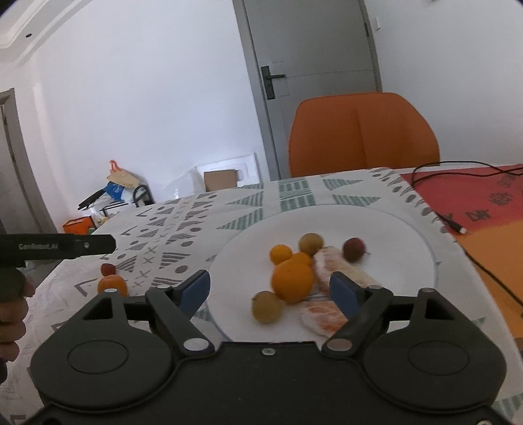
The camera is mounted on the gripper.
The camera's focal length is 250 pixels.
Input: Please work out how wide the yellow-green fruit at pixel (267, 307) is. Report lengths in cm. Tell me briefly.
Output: 2.8cm
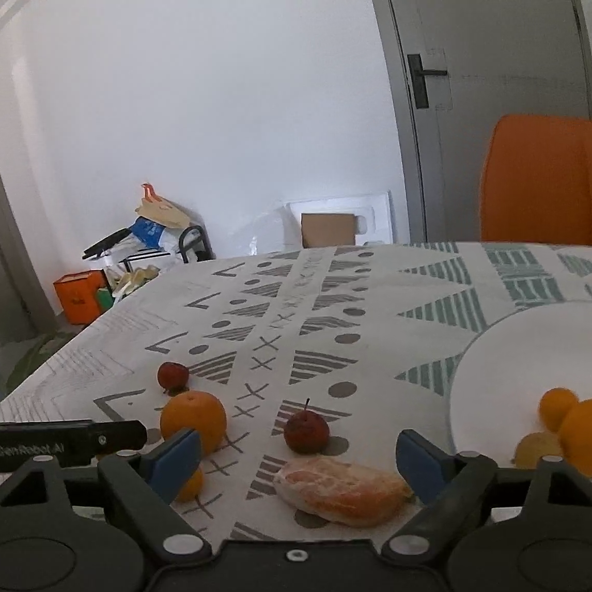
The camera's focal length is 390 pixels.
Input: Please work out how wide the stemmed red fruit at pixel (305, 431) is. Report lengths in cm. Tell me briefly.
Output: 2.6cm
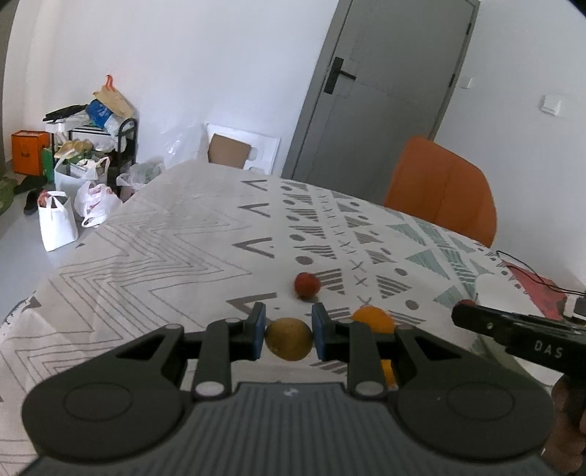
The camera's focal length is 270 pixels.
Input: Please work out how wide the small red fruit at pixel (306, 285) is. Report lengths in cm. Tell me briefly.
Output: 2.4cm
